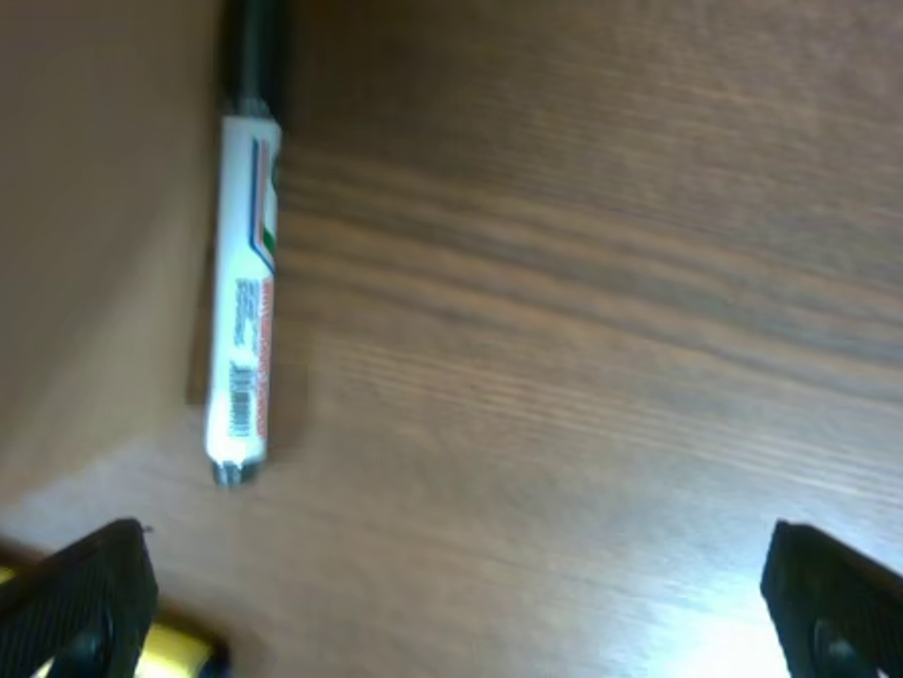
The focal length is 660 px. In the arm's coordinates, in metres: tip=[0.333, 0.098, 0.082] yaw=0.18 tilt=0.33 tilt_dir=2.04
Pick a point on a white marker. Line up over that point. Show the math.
White marker: at (246, 256)
Spot straight below the gripper: (497, 397)
Gap right in the image ≈ -0.068 m
Gap up in the image ≈ 0.040 m
Image right, in the arm's axes = (cos(yaw), sin(yaw)) = (cos(0.18), sin(0.18)) = (0.984, 0.179)
Image up, in the arm's axes = (-sin(yaw), cos(yaw)) = (-0.179, 0.984)
Move = gap right × image right + gap up × image up = -0.068 × (0.984, 0.179) + 0.040 × (-0.179, 0.984) = (-0.074, 0.027) m
New position = tip + move = (0.333, 0.098) + (-0.074, 0.027) = (0.259, 0.125) m
Distance to move = √((-0.074)² + 0.027²) = 0.079 m
Lined up already (within 0.02 m)? 0.079 ≥ 0.02, so no
